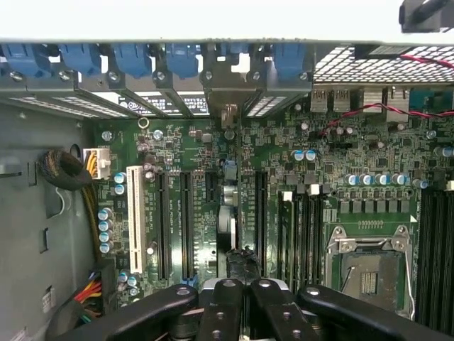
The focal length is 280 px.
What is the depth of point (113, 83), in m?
0.119
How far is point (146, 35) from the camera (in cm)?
7.8
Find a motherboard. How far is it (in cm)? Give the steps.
Position in the image: (320, 200)
Edge pixels: (99, 198), (420, 211)
Apparent size = sqrt((420 - 99)^2 + (211 - 198)^2) = 321 px
Actual size ≈ 27.4 cm
Depth = focal length * actual size / apparent size = 280 * 27.4 / 321 = 23.9 cm
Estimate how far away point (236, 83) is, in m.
0.120
